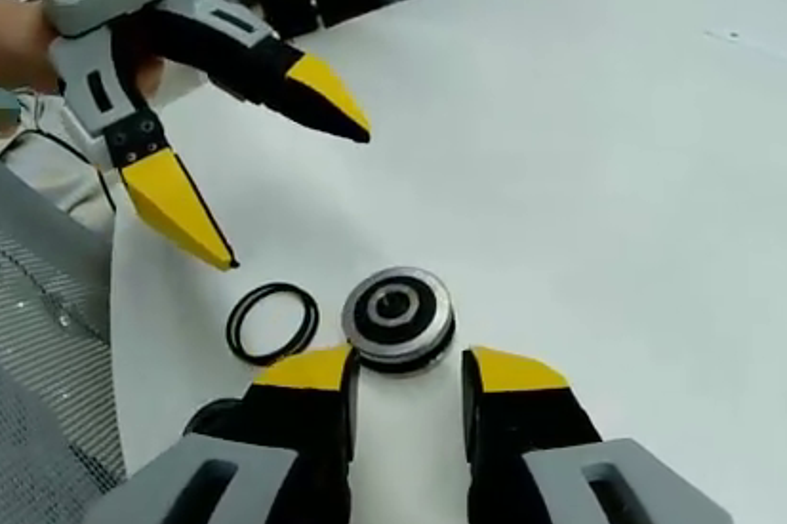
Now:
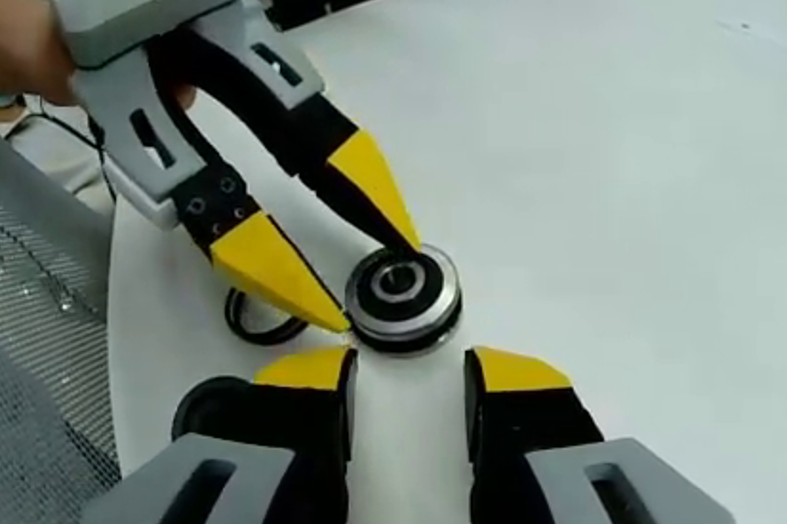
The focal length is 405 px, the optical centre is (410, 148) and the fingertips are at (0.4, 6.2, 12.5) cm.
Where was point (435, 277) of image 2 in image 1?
[428, 301]
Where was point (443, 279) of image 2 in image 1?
[436, 302]
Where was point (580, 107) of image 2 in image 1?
[569, 123]
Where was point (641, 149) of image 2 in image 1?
[629, 163]
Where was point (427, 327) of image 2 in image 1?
[423, 348]
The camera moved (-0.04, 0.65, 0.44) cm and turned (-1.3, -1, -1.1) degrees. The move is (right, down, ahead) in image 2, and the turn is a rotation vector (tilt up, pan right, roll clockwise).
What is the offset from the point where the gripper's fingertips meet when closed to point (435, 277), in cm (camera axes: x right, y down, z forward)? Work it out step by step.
Match in image 1: (428, 301)
Lens distortion: too large to triangulate
Estimated depth ≈ 13.6 cm
Right of the camera ≈ 0.9 cm
Down from the camera ≈ 4.5 cm
Offset = (right, down, depth) − fingertips = (0.9, 4.5, 13.6) − (0.4, 6.2, 12.5) = (0.5, -1.7, 1.1) cm
Between the fingers? maybe
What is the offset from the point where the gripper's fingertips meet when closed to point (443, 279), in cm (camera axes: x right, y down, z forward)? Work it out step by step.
Match in image 1: (436, 302)
Lens distortion: too large to triangulate
Estimated depth ≈ 13.6 cm
Right of the camera ≈ 1.2 cm
Down from the camera ≈ 4.6 cm
Offset = (right, down, depth) − fingertips = (1.2, 4.6, 13.6) − (0.4, 6.2, 12.5) = (0.8, -1.6, 1.1) cm
Between the fingers? maybe
